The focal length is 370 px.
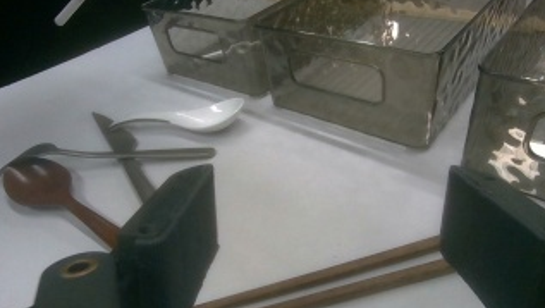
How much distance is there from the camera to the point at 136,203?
0.911ft

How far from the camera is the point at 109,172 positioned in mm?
312

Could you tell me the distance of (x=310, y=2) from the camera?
360 millimetres

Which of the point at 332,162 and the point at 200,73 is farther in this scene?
the point at 200,73

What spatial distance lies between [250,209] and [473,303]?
144mm

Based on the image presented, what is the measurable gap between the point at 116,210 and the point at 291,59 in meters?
0.175

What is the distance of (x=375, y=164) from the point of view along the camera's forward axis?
0.268 meters

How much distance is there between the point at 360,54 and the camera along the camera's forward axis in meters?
0.252

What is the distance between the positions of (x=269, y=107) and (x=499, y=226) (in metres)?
0.287

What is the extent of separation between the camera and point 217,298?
0.678ft

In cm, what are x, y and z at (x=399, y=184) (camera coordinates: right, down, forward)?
(8.7, 2.1, 24.8)

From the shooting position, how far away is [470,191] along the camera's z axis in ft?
0.273

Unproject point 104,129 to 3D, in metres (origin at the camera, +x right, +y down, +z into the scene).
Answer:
(-0.159, -0.023, 0.365)

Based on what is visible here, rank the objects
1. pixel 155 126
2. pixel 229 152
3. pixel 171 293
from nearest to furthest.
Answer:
pixel 171 293, pixel 229 152, pixel 155 126

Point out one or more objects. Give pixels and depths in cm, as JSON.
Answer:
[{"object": "brown chopsticks", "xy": [320, 296], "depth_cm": 19.2}]

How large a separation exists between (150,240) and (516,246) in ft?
0.227

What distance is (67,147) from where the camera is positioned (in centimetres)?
35.4

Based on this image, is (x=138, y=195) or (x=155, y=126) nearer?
(x=138, y=195)
